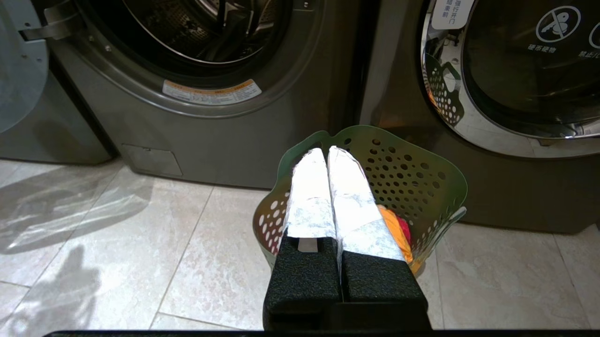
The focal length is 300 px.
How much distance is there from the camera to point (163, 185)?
96.7 cm

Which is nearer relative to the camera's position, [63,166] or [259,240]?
[259,240]

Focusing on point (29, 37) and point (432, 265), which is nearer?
point (29, 37)

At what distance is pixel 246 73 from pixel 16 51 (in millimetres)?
437

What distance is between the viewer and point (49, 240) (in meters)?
0.840

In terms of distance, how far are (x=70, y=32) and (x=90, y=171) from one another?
1.737 feet

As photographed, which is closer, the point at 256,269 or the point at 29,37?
the point at 29,37

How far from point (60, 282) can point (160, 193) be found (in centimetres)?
32.8

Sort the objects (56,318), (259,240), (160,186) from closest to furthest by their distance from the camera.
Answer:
(259,240), (56,318), (160,186)

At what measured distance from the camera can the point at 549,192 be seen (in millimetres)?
737

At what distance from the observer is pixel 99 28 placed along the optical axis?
0.644 metres

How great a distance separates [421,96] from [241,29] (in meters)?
0.736

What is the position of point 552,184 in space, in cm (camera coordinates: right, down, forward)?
(58.3, 4.3, 71.5)

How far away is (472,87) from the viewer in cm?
56.7

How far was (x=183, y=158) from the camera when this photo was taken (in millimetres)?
881

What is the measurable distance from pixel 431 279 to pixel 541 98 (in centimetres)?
48.8

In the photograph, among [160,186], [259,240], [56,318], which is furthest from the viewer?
[160,186]

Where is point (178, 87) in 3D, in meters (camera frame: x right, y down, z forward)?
(-0.302, -0.190, 0.733)

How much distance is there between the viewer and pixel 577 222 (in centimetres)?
81.9

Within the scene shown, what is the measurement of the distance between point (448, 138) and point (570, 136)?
0.216 meters

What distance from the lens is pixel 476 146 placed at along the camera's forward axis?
65.6cm

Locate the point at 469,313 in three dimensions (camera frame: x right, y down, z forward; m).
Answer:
(0.402, 0.360, 0.737)

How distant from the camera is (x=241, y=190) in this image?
0.958m
